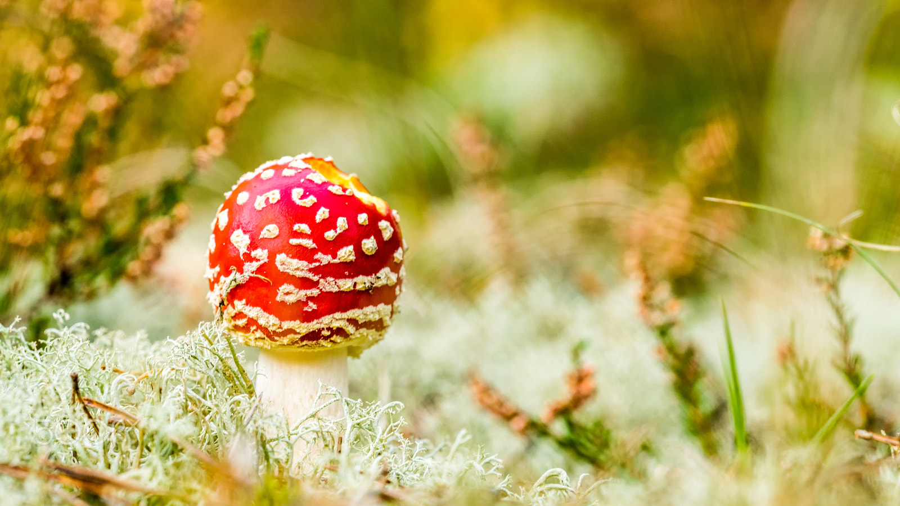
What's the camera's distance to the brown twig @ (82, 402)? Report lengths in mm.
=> The brown twig @ (82, 402) sits about 203 millimeters away.
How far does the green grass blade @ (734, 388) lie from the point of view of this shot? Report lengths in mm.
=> 210 millimeters or so.
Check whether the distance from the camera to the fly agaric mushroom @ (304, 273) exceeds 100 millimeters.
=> yes
